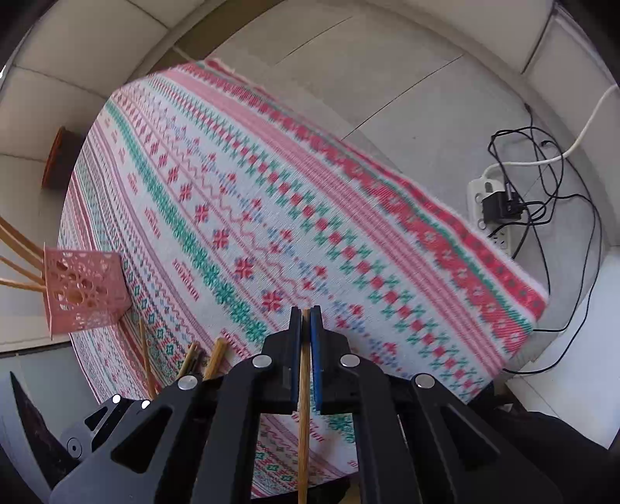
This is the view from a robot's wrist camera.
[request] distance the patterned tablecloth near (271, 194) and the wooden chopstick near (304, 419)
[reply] 15cm
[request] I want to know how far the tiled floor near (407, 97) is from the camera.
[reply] 36cm
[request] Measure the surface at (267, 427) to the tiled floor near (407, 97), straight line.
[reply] 55cm
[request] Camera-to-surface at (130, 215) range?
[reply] 21cm
